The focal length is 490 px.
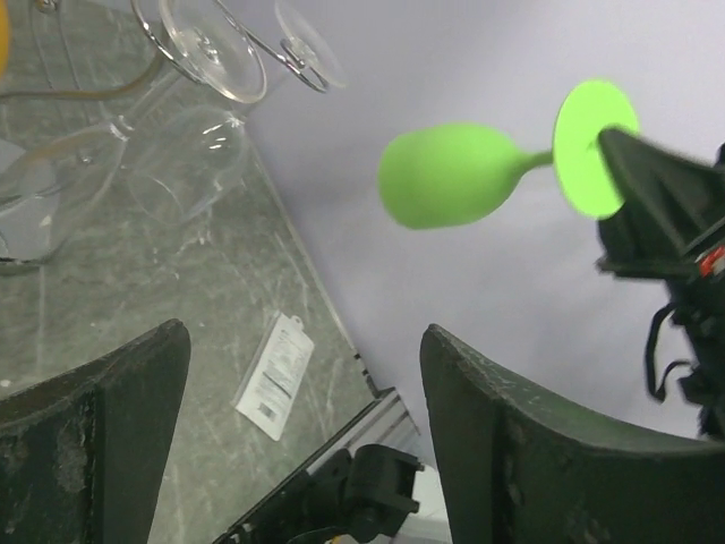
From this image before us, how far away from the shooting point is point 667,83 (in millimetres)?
590

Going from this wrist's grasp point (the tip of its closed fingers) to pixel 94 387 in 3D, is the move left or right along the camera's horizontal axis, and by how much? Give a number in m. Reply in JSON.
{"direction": "left", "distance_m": 0.033}

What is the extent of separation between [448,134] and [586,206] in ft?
0.387

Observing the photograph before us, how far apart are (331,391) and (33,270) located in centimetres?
42.3

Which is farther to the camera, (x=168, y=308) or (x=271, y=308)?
(x=271, y=308)

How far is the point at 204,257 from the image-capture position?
629mm

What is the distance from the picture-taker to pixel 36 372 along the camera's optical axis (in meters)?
0.411

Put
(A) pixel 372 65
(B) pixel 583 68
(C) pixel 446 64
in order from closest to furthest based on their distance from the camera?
(B) pixel 583 68
(C) pixel 446 64
(A) pixel 372 65

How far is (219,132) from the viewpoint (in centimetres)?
35.3

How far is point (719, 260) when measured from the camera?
0.910 feet

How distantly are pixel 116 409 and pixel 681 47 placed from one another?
0.693 meters

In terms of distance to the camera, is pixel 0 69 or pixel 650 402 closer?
pixel 0 69

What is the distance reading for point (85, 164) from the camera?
0.951ft

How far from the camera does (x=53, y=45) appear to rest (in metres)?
0.578

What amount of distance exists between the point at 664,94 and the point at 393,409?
0.573m

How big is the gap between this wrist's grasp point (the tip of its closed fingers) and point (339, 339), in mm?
645

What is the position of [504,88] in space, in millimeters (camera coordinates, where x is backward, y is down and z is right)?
(-672, -245, 189)

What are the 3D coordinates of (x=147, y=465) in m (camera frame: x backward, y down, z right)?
(-0.112, 0.046, -0.051)

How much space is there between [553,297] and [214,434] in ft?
1.567

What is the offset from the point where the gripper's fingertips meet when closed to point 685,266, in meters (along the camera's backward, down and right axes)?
(-0.137, -0.021, 0.197)

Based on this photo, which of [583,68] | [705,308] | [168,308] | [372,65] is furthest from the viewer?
[372,65]

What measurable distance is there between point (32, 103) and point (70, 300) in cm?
24.1

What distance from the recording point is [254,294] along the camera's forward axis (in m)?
0.677

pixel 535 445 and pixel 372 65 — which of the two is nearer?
pixel 535 445

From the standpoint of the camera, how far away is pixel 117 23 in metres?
0.687

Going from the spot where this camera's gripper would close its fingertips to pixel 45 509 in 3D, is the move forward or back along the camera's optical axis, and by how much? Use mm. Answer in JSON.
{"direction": "back", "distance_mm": 79}

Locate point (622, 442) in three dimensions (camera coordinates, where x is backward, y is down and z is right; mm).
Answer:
(-65, 22, 33)
